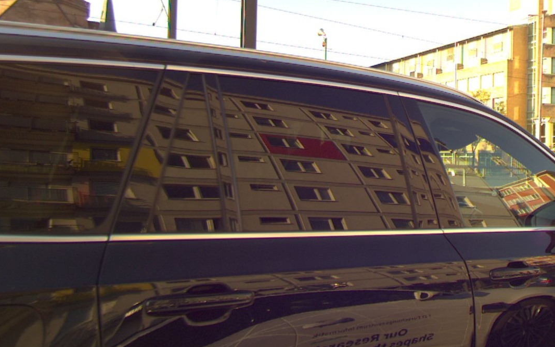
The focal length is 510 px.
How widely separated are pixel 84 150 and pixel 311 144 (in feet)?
1.94

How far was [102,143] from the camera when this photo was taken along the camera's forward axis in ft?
4.68

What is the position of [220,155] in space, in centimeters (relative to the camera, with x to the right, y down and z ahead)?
(-16, -5, 154)

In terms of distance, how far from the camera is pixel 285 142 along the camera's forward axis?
1.53 metres

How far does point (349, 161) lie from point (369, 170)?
0.65 ft

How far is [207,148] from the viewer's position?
4.98ft

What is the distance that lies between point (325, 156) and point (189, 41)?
0.54 metres

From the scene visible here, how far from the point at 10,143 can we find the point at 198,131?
0.43 m

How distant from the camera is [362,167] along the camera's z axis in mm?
1732

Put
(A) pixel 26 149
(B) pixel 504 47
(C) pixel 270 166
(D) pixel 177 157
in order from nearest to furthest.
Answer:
(A) pixel 26 149
(D) pixel 177 157
(C) pixel 270 166
(B) pixel 504 47

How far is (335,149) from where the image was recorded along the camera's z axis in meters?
1.60

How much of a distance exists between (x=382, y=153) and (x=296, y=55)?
0.44 metres

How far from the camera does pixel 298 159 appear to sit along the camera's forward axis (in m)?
1.56

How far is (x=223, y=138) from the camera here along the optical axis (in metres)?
1.49

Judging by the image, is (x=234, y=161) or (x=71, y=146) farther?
(x=234, y=161)

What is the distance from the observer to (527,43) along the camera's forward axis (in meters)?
67.3

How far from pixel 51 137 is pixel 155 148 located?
0.24 m

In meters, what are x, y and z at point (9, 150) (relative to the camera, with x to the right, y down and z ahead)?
(-0.62, -0.05, 1.33)

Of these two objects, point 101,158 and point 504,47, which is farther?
point 504,47

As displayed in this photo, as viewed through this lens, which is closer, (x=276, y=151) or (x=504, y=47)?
(x=276, y=151)

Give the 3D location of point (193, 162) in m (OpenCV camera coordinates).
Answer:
(-0.22, -0.03, 1.47)

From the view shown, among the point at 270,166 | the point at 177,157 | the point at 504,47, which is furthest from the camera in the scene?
the point at 504,47

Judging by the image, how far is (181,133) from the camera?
4.85 feet
